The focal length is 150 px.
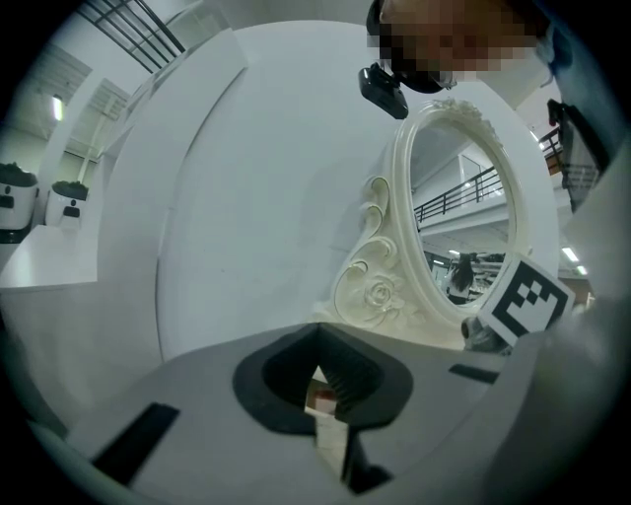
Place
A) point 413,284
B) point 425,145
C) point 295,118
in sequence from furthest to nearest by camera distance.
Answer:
1. point 295,118
2. point 425,145
3. point 413,284

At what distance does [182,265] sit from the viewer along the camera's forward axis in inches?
15.16

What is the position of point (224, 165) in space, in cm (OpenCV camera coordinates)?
(-28.2, -26.5, 37.6)

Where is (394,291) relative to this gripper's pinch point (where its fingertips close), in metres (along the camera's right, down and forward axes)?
(0.144, 0.024, 0.153)

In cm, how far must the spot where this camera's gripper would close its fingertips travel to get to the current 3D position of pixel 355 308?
17.9

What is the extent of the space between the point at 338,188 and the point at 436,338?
412 mm

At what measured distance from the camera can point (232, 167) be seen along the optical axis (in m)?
0.371

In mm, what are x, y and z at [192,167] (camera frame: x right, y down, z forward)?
(-438, -299, 394)

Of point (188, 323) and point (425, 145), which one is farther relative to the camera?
point (188, 323)

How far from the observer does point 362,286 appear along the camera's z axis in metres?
0.265

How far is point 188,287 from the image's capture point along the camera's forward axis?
1.246ft

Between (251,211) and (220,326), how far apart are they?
34.3cm

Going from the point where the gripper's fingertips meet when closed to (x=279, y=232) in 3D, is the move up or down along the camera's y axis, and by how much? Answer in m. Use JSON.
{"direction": "up", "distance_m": 0.099}

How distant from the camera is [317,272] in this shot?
0.333 metres

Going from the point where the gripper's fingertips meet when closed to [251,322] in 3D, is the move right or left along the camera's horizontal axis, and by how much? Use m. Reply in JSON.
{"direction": "left", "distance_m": 0.177}

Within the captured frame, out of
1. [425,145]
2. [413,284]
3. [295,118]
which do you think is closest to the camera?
[413,284]

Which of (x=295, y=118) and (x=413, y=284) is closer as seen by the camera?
(x=413, y=284)

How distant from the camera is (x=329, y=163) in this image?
0.333 m

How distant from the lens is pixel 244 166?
1.200 feet

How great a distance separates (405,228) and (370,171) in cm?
16.8

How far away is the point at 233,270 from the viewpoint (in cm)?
36.1

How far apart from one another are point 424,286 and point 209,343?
1.981 ft

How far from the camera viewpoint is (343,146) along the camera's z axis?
1.074ft

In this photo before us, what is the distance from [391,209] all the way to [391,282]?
137mm

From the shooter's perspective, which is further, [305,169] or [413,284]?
[305,169]

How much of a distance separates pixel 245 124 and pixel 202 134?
0.208 metres

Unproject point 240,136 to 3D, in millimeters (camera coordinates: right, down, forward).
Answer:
(-242, -365, 372)
